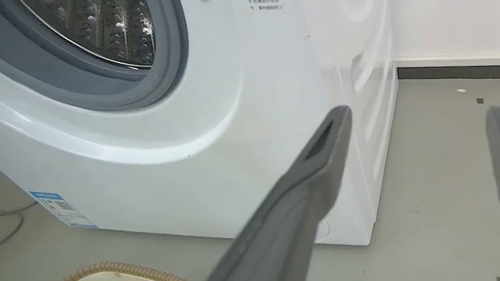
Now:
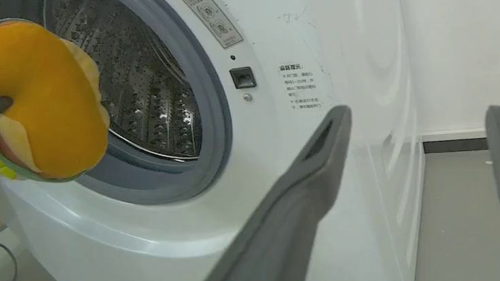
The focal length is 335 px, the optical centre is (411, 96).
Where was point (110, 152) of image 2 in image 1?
[59, 56]
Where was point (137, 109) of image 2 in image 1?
[90, 15]
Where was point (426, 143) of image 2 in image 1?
[400, 69]
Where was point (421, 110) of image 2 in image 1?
[396, 33]
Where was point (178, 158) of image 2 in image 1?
[134, 66]
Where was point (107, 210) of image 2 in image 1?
[62, 116]
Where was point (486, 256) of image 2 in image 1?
[449, 175]
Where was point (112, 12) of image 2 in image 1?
out of view
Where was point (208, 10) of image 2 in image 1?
out of view
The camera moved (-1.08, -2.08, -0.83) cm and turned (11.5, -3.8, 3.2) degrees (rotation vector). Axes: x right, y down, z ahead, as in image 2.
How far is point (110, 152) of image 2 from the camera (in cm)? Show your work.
Match in image 1: (59, 56)
Lens distortion: too large to triangulate
Depth by eye: about 50.2 cm
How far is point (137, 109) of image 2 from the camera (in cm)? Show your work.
Match in image 1: (90, 15)
Lens distortion: too large to triangulate
Depth by eye: about 70.2 cm
